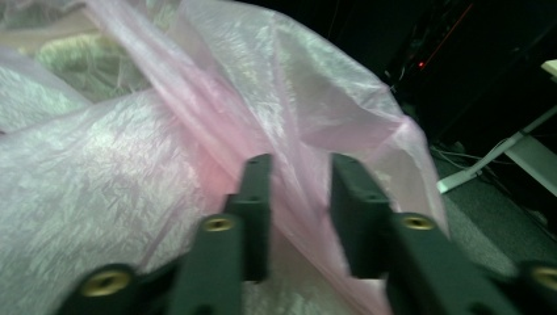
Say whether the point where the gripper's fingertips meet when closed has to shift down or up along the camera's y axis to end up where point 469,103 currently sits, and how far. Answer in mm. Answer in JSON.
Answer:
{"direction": "up", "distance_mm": 272}

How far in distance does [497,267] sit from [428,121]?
79.9cm

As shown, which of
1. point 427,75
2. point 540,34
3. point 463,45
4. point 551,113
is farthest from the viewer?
point 427,75

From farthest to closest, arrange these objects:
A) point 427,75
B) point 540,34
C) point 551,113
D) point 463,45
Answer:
point 427,75
point 463,45
point 551,113
point 540,34

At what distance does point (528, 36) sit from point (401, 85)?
28.74 inches

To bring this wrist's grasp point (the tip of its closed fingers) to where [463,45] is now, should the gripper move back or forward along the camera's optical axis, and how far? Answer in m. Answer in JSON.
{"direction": "forward", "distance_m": 1.401}

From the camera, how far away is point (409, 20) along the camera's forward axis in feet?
4.315

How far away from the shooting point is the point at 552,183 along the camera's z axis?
4.612 feet

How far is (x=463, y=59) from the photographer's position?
148.1 centimetres

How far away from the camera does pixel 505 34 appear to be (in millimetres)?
1261

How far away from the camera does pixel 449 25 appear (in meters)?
1.622

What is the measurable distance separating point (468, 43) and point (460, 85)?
9.35 inches

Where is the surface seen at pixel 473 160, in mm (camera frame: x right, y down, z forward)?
(1212, 14, 1749)

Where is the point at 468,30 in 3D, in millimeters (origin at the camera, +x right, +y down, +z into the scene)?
(1011, -676, 1496)

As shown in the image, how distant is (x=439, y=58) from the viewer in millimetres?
1699

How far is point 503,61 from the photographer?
1222 mm

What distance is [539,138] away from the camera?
57.28 inches

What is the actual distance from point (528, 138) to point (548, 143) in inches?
4.46

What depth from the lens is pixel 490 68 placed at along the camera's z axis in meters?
1.278

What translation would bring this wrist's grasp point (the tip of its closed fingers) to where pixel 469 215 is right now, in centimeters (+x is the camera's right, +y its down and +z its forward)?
(100.3, 29.4, 137.8)

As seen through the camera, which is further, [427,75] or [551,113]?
[427,75]

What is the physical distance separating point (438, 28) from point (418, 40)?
0.130 meters

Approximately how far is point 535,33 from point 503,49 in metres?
0.121

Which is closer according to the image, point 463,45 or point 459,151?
point 463,45

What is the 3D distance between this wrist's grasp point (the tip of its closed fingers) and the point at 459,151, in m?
2.031

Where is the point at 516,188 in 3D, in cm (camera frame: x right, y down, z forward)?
(141.9, 17.7, 167.5)
